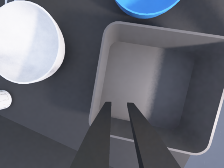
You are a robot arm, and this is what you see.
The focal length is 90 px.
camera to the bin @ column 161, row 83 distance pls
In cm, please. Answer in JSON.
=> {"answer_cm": 22.6}
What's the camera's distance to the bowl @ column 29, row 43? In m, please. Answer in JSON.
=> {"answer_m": 0.239}
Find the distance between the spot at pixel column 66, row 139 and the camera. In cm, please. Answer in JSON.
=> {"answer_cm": 25.7}
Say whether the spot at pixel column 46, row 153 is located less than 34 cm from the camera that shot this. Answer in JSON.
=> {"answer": false}
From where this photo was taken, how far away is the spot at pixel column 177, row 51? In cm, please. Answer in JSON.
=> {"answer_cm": 21.9}
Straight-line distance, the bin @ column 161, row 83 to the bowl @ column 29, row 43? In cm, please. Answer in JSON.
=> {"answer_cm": 35.9}
